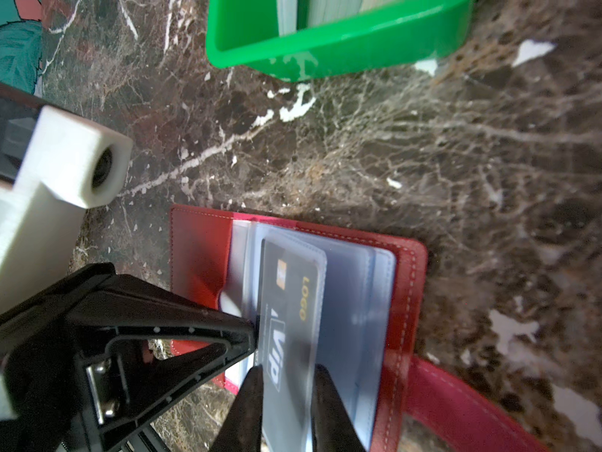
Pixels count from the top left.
1. What distance is the spot at pixel (111, 362) from the camera at?
A. 169 mm
B. 105 mm
B.
2. Looking at this photo, is the spot at pixel (252, 24) farther from the camera than the spot at pixel (488, 313)?
A. Yes
B. No
A.
3. From where this photo was taken, how far away is the spot at pixel (338, 412)?
A. 32 mm
B. 289 mm
C. 139 mm
D. 67 mm
D.
4. If you stretched a string from the spot at pixel (461, 278) straight to the spot at pixel (252, 24), how long would it be?
A. 219 mm
B. 125 mm
C. 385 mm
B.
5. what depth is the spot at pixel (461, 278) at
A. 21 mm
B. 10 mm
C. 91 mm
D. 44 mm
C.
6. Camera distance of the spot at pixel (507, 355)?
A. 162 mm
B. 85 mm
C. 44 mm
B.
7. Find the distance between the spot at pixel (111, 362) and the spot at pixel (420, 95).
A. 94 mm
B. 54 mm
C. 164 mm
C.
